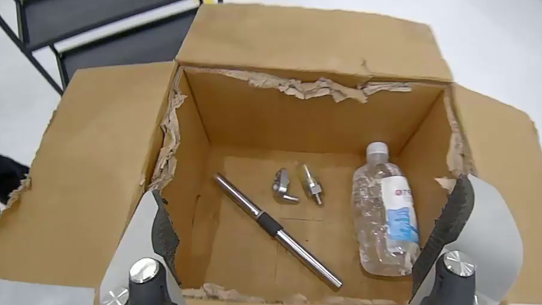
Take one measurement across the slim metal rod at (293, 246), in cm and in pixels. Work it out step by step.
Physical size ≈ 22.1 cm
Edges: (216, 176), (339, 288)
Size in pixels = √((339 − 216)² + (288 − 176)²) = 166 px
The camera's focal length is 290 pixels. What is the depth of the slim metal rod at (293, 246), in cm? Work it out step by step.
Distance = focal length × physical size ÷ size in pixels = 290 × 22.1 ÷ 166 = 38.6 cm
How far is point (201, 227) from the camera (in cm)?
38.1
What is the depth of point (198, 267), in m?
0.36
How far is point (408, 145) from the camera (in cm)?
39.4
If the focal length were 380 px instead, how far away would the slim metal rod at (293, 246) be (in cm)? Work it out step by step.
Distance = focal length × physical size ÷ size in pixels = 380 × 22.1 ÷ 166 = 50.6 cm
